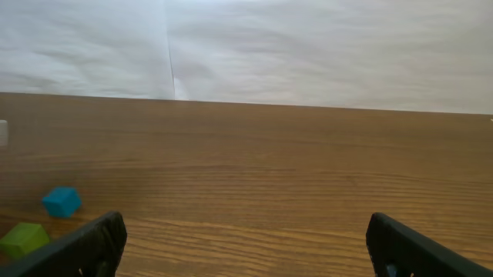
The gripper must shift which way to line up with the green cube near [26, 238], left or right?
The green cube near [26, 238]? left.
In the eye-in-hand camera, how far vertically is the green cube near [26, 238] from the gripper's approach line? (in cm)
That's 13.8 cm down, gripper frame.
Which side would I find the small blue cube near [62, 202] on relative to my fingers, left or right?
From what I can see, left.
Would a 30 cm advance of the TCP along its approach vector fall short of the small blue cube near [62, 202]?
no
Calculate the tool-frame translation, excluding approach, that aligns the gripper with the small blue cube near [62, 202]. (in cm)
Move 22.8 cm left and 13.9 cm down.
